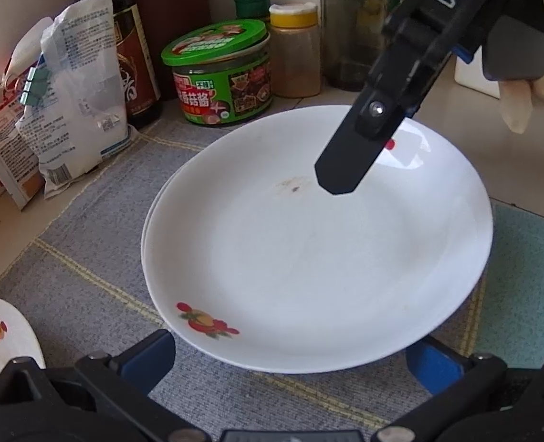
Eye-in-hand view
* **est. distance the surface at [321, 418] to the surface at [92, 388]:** 4 inches
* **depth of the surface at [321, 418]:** 6 inches
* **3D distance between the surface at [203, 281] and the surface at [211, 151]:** 3 inches
